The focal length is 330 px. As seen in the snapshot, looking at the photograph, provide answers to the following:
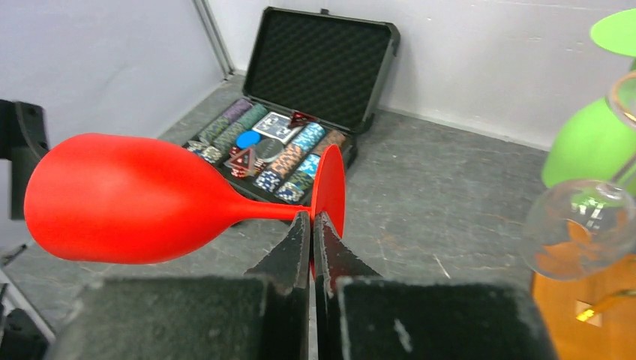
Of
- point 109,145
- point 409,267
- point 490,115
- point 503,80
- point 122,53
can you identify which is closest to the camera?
point 109,145

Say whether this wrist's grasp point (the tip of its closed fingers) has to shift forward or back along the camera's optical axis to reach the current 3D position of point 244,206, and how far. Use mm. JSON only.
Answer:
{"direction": "forward", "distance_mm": 33}

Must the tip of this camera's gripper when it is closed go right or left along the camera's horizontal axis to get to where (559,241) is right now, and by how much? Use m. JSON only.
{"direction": "right", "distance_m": 0.202}

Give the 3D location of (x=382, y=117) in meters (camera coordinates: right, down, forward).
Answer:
(0.147, -0.143, 0.726)

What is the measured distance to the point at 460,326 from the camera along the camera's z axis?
3.1 centimetres

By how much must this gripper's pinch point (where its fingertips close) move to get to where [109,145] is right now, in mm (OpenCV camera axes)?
(-117, -37, 36)

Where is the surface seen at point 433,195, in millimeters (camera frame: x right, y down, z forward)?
(206, 25, 572)

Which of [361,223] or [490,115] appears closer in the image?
[361,223]

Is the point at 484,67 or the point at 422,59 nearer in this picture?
the point at 484,67

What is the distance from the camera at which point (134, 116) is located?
2.727 ft

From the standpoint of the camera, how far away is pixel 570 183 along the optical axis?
25.8 centimetres

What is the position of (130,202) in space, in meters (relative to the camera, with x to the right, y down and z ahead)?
(-0.097, 0.011, 0.167)

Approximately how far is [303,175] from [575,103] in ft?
1.56

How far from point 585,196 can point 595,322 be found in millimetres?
256

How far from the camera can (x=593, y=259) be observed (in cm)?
25.6

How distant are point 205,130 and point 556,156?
2.028 ft

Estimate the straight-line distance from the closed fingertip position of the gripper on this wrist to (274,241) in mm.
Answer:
432

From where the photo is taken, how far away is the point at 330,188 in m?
0.16

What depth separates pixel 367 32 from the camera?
24.26 inches

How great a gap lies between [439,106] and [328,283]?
696mm

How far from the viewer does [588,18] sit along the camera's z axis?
457 millimetres

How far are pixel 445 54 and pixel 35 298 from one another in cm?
86.8

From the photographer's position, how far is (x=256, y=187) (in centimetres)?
57.9

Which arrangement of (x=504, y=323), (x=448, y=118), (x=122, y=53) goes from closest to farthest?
(x=504, y=323)
(x=448, y=118)
(x=122, y=53)

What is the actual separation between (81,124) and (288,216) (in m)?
0.78

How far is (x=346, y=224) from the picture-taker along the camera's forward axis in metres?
0.56
